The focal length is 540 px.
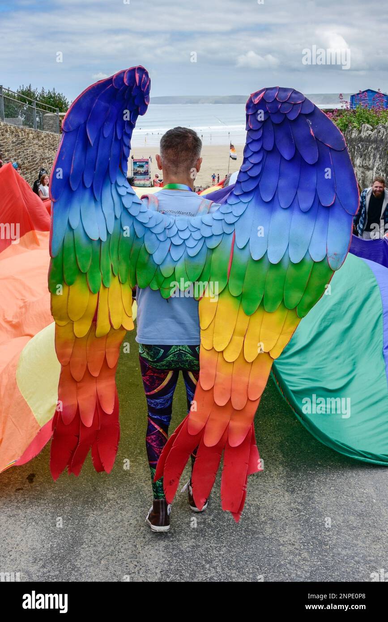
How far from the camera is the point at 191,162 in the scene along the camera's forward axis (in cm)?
212

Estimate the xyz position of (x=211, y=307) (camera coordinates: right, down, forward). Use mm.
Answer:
(67, -14, 2035)

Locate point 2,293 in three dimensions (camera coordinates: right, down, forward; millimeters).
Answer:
(-1309, -121, 3713)

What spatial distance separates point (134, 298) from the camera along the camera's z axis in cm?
246

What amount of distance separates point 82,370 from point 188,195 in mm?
802

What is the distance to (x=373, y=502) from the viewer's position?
2.56 m

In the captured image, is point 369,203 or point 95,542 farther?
point 369,203

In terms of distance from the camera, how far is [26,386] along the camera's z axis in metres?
2.74

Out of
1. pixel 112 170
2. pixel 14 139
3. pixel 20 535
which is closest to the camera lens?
pixel 112 170

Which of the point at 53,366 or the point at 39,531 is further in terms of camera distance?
the point at 53,366

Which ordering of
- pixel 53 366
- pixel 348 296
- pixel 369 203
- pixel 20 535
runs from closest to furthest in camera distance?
1. pixel 20 535
2. pixel 53 366
3. pixel 348 296
4. pixel 369 203

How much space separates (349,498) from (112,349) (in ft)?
4.48

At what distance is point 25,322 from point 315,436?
1.89 m

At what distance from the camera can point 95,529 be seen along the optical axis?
236cm

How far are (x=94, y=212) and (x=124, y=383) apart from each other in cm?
207

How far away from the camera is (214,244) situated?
199cm

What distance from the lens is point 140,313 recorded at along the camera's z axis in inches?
85.5

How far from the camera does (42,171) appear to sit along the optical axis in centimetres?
1022

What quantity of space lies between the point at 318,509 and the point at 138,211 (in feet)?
5.22

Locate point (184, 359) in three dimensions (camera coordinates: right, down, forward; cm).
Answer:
(-4, 19, 216)

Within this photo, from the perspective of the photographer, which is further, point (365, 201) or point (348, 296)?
point (365, 201)

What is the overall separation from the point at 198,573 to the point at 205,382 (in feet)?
2.47

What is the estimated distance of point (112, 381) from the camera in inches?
88.0
